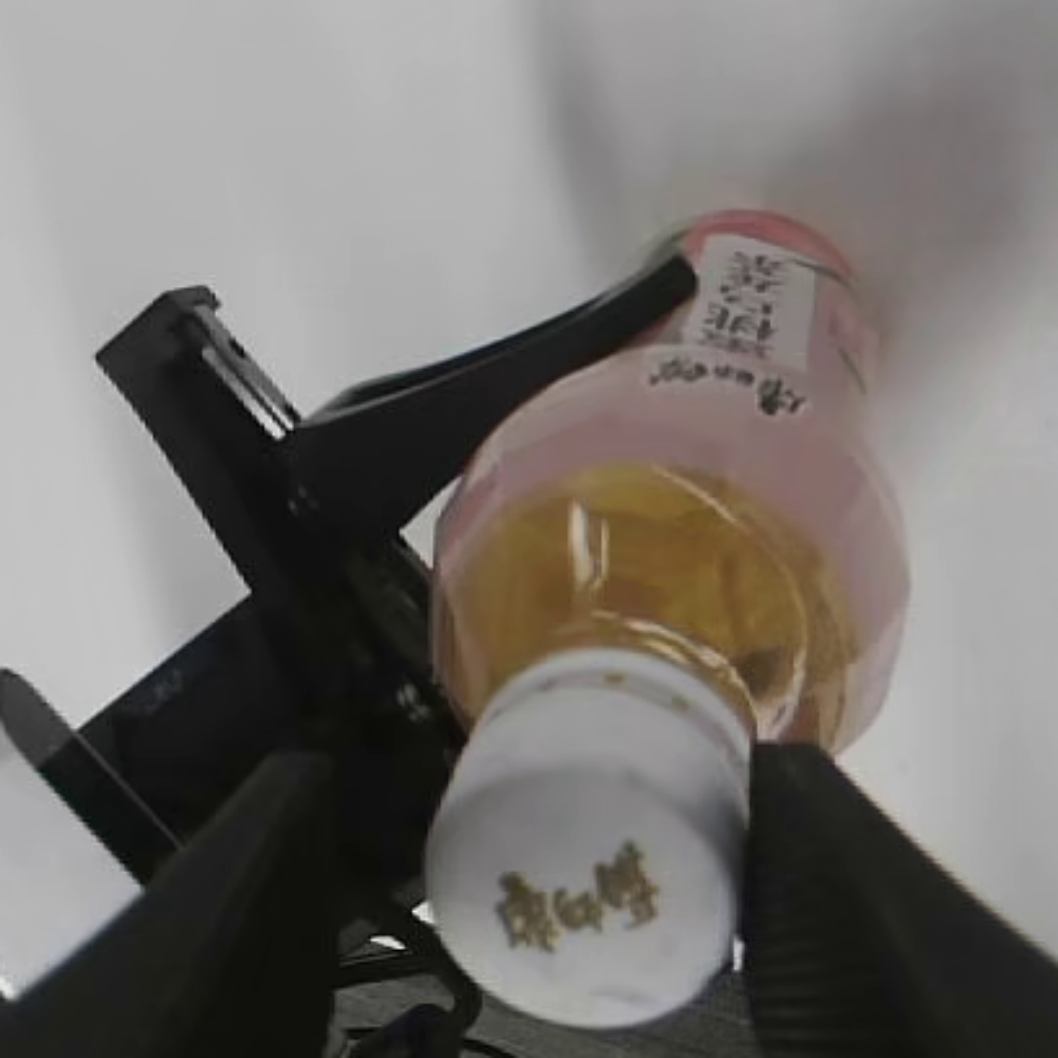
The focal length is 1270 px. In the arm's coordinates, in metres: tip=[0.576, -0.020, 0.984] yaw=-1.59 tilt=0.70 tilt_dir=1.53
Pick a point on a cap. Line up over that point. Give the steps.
Cap: pixel (584, 849)
Spot straight below the gripper: (540, 842)
Offset right in the picture ≈ 0.009 m
Offset up in the picture ≈ 0.005 m
Picture right, in the arm's axes = (cos(yaw), sin(yaw)) = (cos(-1.59), sin(-1.59)) = (-0.019, -1.000)
Picture up, in the arm's axes = (-sin(yaw), cos(yaw)) = (1.000, -0.019)
Move = offset right × picture right + offset up × picture up = 0.009 × (-0.019, -1.000) + 0.005 × (1.000, -0.019) = (0.005, -0.009) m
Target = tip + move = (0.576, -0.020) + (0.005, -0.009) = (0.581, -0.029) m
Length of the move = √(0.005² + (-0.009)²) = 0.010 m
Lined up before the move (within 0.02 m)? 0.010 < 0.02, so yes
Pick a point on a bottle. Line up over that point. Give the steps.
Bottle: pixel (678, 582)
Spot straight below the gripper: (540, 842)
Offset right in the picture ≈ -0.005 m (measured parallel to the ground, though from here the point appears right of the landing spot)
Offset up in the picture ≈ 0.015 m
Picture right, in the arm's axes = (cos(yaw), sin(yaw)) = (cos(-1.59), sin(-1.59)) = (-0.019, -1.000)
Picture up, in the arm's axes = (-sin(yaw), cos(yaw)) = (1.000, -0.019)
Move = offset right × picture right + offset up × picture up = -0.005 × (-0.019, -1.000) + 0.015 × (1.000, -0.019) = (0.015, 0.005) m
Target = tip + move = (0.576, -0.020) + (0.015, 0.005) = (0.591, -0.015) m
Length of the move = √(0.015² + 0.005²) = 0.016 m
Lined up before the move (within 0.02 m)? 0.016 < 0.02, so yes
